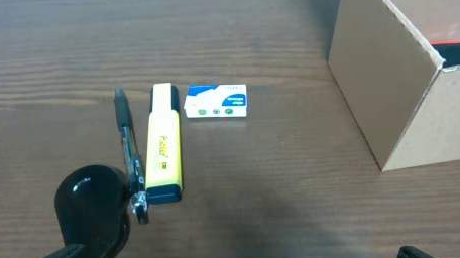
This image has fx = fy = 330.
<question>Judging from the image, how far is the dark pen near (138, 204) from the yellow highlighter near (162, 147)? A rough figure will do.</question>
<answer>Approximately 5 centimetres.</answer>
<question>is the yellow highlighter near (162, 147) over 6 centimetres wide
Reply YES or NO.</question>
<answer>NO.</answer>
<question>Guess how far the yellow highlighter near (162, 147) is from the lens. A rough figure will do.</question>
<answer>About 25 centimetres.</answer>
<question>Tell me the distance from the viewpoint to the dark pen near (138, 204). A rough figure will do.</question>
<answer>22 centimetres, roughly.</answer>
